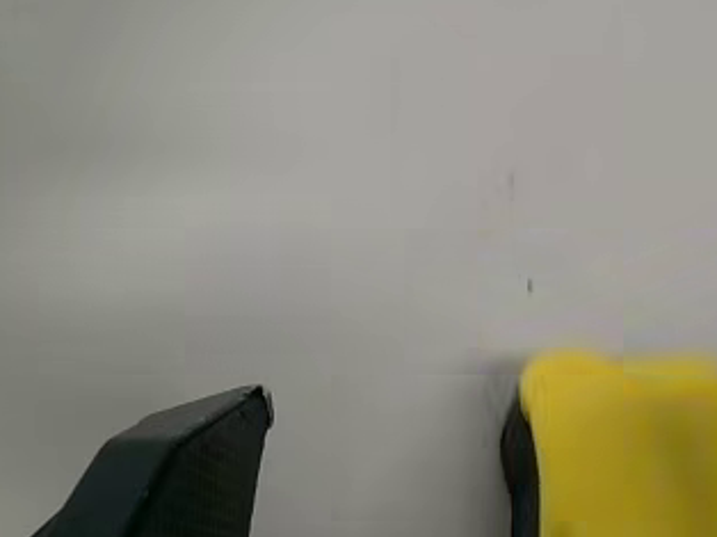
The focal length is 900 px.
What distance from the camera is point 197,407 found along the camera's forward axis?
94 millimetres

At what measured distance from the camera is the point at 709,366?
0.475 feet

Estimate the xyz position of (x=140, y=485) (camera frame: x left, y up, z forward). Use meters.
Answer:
(0.017, -0.017, 0.073)

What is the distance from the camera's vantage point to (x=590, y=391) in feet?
0.461

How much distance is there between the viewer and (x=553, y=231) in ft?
0.592

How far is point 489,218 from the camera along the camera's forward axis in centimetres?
18.3

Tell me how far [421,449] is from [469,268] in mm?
40

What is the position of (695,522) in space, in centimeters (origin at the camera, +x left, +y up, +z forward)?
(-5.0, -3.8, 12.7)

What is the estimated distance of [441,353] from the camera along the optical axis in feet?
0.536

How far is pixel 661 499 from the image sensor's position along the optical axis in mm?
129

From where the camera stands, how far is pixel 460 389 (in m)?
0.159

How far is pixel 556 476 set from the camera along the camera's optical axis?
132 mm

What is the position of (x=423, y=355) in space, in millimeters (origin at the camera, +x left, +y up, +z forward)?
(-12, -16, 163)

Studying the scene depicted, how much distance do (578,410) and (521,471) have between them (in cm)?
1.4
